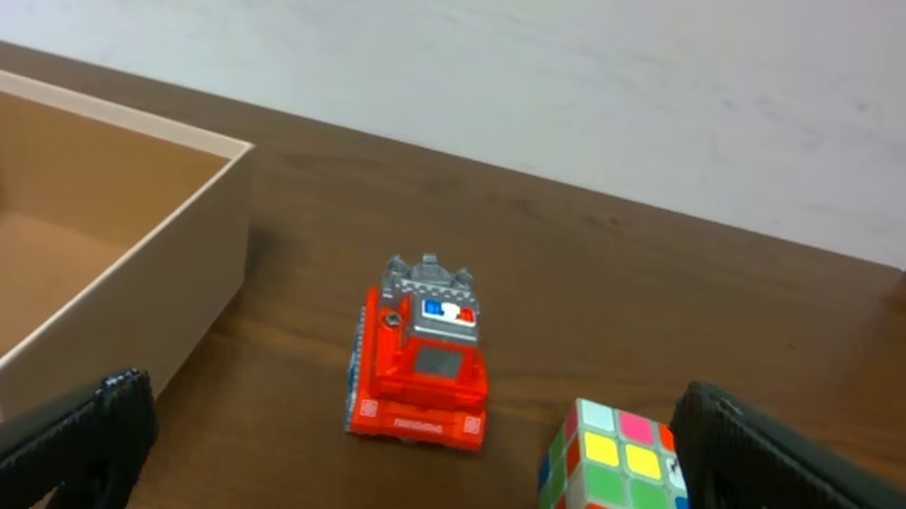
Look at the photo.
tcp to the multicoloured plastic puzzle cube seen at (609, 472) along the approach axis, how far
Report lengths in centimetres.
9.1 centimetres.

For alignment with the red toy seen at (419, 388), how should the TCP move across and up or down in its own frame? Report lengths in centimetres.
Right 0.4 centimetres, down 11.5 centimetres.

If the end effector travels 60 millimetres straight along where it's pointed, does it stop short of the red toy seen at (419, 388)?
Yes.

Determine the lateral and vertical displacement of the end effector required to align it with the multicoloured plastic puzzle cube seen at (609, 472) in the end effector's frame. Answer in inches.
Right 3.2 inches, down 4.7 inches.

